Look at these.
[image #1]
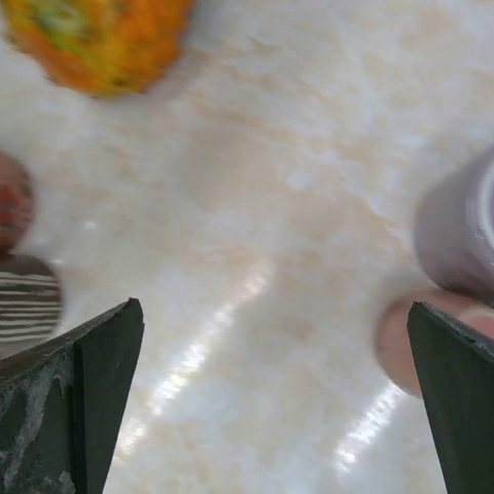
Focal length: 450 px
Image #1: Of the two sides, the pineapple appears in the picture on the left.
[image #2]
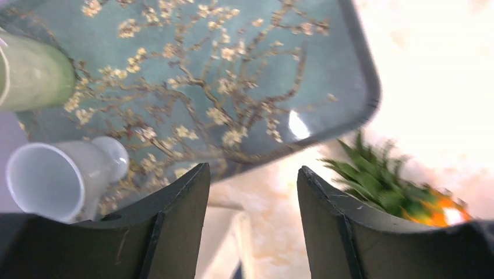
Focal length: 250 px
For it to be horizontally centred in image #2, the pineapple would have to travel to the left.
